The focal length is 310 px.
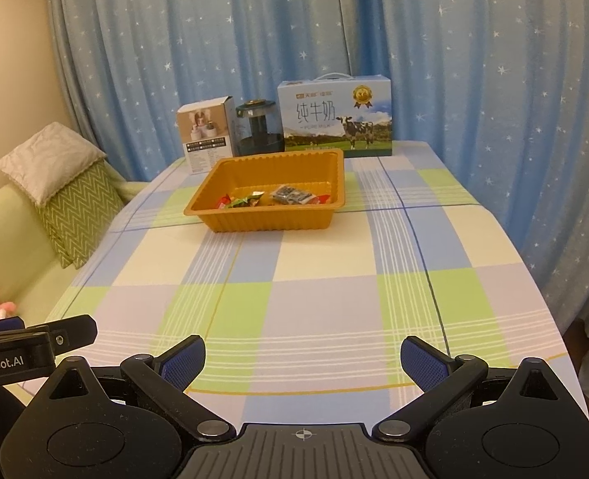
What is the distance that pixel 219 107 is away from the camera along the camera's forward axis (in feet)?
2.387

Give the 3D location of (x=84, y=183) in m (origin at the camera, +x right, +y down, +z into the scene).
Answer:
(-0.956, -0.274, 1.161)

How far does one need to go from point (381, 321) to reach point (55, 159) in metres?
1.427

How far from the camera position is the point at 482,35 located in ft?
2.032

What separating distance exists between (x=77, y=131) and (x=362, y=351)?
72.27 inches

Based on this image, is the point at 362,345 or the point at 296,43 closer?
the point at 362,345

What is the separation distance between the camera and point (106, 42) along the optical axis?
1.035 meters

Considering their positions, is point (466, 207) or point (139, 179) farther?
point (139, 179)

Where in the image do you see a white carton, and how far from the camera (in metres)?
[205,138], 0.773 metres

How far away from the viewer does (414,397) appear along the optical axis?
267 mm

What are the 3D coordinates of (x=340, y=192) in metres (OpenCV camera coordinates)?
(0.074, -0.077, 0.496)

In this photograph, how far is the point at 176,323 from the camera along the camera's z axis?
1.293 ft

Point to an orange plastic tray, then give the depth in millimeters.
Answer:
(262, 222), 527 millimeters

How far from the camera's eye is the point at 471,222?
49.5cm

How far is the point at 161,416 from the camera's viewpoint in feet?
0.199

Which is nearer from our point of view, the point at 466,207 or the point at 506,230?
the point at 466,207

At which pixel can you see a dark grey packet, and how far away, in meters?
(286, 191), 0.603 meters

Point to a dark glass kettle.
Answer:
[259,126]

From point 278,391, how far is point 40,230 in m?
1.398

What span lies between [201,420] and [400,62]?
949 mm

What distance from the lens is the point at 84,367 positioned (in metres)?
0.069

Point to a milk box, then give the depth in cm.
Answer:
(337,117), 72.5 cm
